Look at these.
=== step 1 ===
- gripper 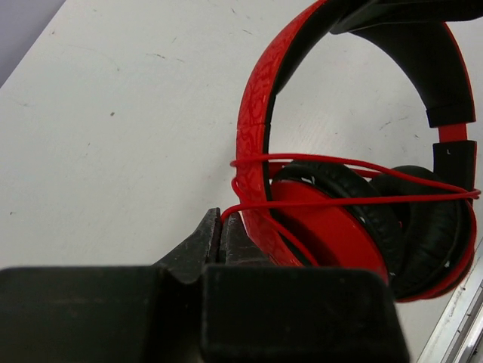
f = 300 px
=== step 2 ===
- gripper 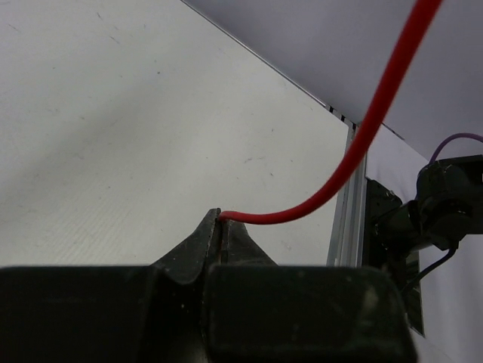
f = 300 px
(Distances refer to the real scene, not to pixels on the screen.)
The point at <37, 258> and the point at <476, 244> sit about 27.6 in from each other.
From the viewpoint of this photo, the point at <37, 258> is 8.6 in away.
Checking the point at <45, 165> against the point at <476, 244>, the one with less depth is the point at <45, 165>.
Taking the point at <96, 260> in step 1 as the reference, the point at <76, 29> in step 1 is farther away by 3.8 in.
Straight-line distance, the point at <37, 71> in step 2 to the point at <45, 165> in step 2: 4.5 in.
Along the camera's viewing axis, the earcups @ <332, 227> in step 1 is 5.5 in out.
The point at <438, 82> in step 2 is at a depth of 20.8 in.
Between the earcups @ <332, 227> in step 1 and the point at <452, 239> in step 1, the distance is 2.9 in.
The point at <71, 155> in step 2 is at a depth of 10.7 in.
